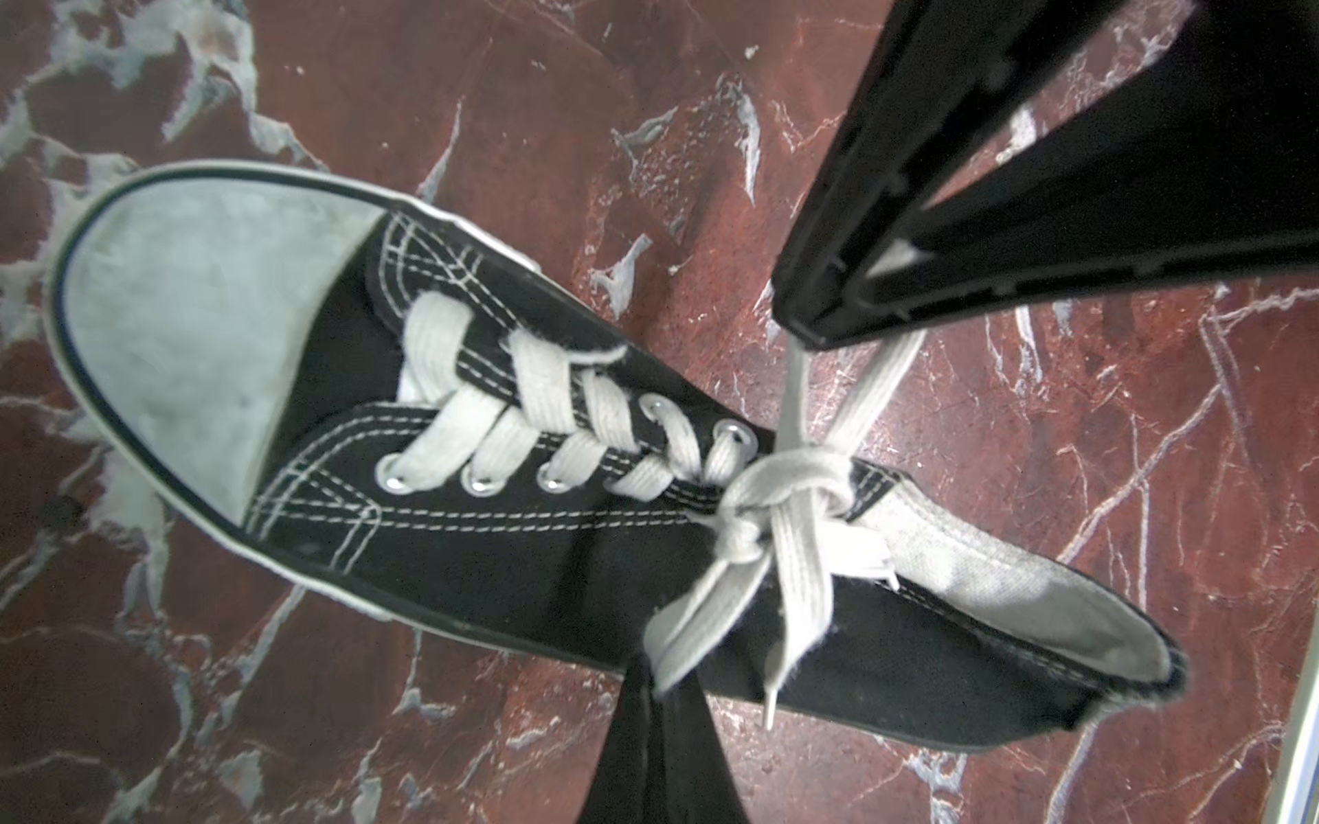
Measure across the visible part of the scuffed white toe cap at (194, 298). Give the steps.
Actual size ≈ 5.3 cm
Edge pixels: (133, 433), (249, 180)
Size in the image = √((249 - 133)² + (433 - 180)²) = 278 px
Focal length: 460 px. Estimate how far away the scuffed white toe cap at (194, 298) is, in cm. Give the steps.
Distance from the camera = focal length · actual size / size in the image = 460 · 5.3 / 278 = 8.8 cm
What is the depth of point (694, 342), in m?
0.148
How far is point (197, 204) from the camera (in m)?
0.091
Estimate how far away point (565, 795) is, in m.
0.136
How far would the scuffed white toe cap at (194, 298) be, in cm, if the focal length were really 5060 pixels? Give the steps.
Distance from the camera = focal length · actual size / size in the image = 5060 · 5.3 / 278 = 96.5 cm
